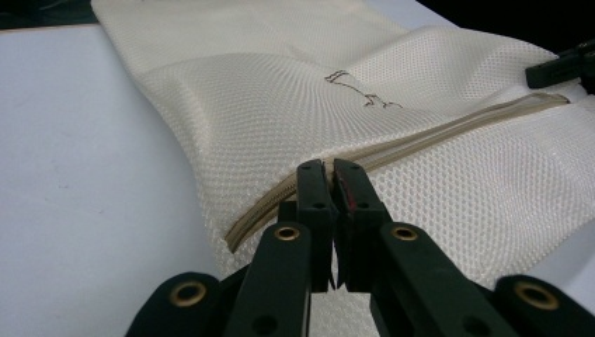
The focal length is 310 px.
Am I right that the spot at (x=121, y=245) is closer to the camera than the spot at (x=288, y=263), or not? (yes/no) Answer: no
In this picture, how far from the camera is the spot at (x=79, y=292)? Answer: The depth is 6.4 inches.
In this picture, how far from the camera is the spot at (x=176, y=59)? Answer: The camera is 12.1 inches from the spot at (x=176, y=59).
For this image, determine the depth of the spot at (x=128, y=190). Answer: The depth is 8.1 inches.
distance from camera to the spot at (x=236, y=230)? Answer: Roughly 5.3 inches from the viewpoint.
